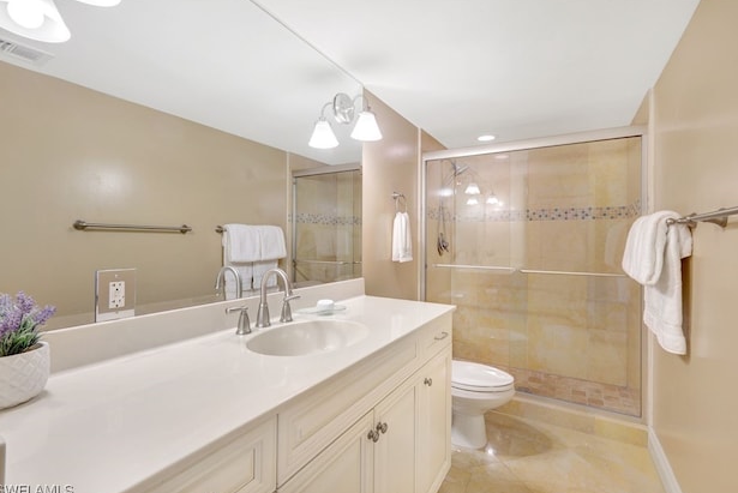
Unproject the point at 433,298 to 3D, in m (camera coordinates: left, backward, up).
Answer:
(-0.55, -2.79, -0.44)

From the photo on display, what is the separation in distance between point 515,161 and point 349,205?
5.76 ft

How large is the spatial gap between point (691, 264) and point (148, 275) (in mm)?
1969

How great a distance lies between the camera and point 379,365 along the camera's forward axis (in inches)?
41.7

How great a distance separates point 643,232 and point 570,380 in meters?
1.78

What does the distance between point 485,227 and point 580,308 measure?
1005mm

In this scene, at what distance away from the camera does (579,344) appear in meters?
2.64

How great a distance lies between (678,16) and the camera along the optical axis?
1.29m

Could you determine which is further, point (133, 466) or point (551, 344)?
point (551, 344)

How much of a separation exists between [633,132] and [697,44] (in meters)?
0.95

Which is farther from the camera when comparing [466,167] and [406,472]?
[466,167]

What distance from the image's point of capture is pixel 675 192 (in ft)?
5.02

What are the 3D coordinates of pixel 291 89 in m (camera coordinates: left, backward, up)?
(0.37, -1.58, 0.75)

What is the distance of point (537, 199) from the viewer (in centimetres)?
282

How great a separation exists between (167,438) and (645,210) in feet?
8.53

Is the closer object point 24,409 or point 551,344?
point 24,409

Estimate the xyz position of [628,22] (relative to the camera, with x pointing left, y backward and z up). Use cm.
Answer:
(-106, -134, 92)

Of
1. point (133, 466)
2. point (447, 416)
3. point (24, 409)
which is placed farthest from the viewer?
point (447, 416)

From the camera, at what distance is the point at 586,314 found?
262 centimetres

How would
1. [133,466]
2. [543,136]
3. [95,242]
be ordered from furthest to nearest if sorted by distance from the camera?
1. [543,136]
2. [95,242]
3. [133,466]

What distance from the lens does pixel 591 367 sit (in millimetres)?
2578

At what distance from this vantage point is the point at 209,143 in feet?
3.88

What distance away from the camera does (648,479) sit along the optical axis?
5.54ft
